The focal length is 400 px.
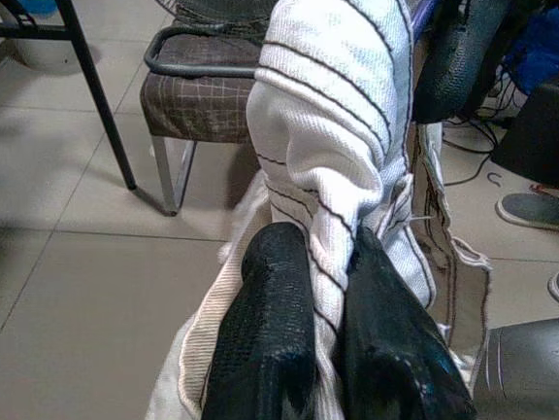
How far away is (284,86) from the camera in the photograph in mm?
77

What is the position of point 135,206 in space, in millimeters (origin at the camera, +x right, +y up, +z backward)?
(-428, 9, -1160)

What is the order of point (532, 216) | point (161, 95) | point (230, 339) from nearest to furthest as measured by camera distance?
point (230, 339) < point (161, 95) < point (532, 216)

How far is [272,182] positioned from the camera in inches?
3.57

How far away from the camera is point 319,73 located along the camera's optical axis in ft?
0.24

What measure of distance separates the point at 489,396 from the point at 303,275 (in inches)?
14.16

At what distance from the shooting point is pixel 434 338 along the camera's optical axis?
61 mm

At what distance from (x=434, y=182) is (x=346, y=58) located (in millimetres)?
87

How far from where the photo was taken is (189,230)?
1.12 meters

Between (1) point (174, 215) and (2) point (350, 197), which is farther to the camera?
(1) point (174, 215)

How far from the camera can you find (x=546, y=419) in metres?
0.31

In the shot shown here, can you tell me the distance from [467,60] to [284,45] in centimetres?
6.8

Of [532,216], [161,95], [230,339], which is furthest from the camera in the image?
[532,216]

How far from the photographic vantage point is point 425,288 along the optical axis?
5.29 inches

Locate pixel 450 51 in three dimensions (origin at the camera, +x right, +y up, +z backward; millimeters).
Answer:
(50, 47, -115)

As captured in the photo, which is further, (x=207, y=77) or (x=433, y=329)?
(x=207, y=77)

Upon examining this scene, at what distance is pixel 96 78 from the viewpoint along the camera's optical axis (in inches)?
36.67

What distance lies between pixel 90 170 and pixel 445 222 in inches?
50.24

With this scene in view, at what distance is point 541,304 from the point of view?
3.361ft

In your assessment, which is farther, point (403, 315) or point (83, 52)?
point (83, 52)

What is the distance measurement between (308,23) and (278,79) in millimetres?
12

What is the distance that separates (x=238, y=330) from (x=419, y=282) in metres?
0.09

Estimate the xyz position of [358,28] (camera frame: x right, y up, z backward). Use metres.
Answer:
(0.015, 0.036, -0.077)
